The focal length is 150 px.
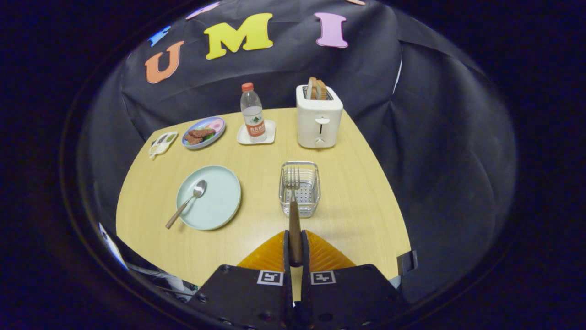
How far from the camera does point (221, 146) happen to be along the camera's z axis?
0.470 m

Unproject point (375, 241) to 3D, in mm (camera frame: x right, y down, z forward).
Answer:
(178, 193, 260)

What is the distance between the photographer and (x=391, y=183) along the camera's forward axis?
2.694 ft

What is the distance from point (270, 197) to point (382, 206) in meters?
0.286

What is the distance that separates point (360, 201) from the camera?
1.095 feet

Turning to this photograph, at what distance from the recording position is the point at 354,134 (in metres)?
0.508

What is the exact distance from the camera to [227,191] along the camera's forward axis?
1.134 ft

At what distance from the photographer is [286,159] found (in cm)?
43.2

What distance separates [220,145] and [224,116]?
10.07 inches

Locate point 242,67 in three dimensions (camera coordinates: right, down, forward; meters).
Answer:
(-0.272, -0.574, 0.526)

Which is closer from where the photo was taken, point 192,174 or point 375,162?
point 192,174

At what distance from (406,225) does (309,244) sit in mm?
935

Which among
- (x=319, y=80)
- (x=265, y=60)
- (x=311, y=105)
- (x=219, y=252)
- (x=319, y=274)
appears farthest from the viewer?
(x=265, y=60)

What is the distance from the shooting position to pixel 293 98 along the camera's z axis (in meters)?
0.720

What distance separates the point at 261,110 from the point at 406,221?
1008 millimetres

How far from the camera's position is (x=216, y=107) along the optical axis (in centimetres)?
68.3

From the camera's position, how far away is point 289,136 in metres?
0.501

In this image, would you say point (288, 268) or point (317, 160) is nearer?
point (288, 268)

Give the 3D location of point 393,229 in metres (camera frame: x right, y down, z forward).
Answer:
(0.236, 0.172, 0.272)

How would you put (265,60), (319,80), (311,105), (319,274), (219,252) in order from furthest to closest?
(265,60), (319,80), (311,105), (219,252), (319,274)

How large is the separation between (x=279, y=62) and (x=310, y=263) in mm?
813

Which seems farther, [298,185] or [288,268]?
[298,185]

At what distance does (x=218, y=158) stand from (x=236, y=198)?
19.3cm
